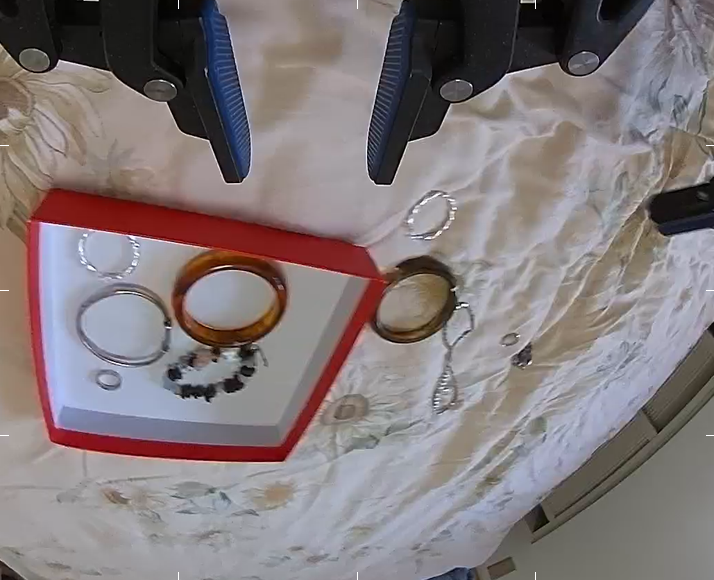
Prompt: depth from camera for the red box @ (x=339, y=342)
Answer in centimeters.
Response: 30.2 centimeters.

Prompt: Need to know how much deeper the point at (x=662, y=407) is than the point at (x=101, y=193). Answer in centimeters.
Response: 121.0 centimeters.

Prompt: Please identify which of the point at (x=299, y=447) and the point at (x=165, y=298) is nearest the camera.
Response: The point at (x=165, y=298).

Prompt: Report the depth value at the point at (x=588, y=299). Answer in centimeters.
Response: 44.4 centimeters.

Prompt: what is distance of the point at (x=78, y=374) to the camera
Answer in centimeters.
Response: 27.2 centimeters.

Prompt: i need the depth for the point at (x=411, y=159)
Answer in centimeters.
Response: 25.5 centimeters.

